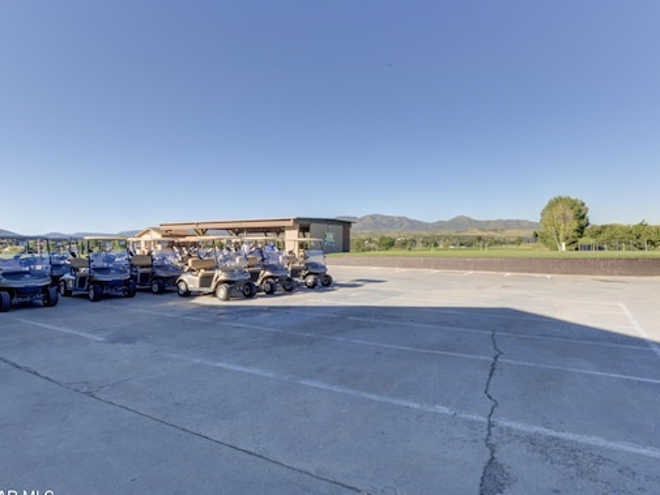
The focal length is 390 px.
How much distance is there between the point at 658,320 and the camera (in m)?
8.17

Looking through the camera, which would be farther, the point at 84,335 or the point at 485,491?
the point at 84,335

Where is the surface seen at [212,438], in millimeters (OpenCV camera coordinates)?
(-945, 1539, 3181)

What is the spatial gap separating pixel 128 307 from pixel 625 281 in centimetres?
1912

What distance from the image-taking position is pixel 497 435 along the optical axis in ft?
10.4

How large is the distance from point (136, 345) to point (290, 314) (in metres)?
3.49

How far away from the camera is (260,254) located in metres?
13.0

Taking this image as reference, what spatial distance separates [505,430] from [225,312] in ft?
23.3

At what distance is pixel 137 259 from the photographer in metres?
13.1

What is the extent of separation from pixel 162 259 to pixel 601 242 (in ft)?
157

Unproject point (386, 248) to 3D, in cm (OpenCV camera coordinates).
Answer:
(596, 15, 4083)

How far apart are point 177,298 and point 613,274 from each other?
19.9 meters

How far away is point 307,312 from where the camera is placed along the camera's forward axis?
9196 mm

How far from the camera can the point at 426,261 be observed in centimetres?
2364

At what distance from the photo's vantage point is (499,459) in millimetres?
2811

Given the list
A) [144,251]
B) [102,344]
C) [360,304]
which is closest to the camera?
[102,344]

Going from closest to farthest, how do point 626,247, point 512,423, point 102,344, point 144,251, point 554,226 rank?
point 512,423 → point 102,344 → point 144,251 → point 626,247 → point 554,226

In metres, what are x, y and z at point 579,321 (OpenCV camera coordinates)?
(5.27, 1.57, 8.04)

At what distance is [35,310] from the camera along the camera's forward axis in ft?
32.3

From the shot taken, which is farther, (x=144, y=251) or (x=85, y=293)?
(x=144, y=251)

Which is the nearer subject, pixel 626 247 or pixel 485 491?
pixel 485 491

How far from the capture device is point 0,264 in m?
10.0

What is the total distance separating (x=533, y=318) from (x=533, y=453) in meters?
6.31
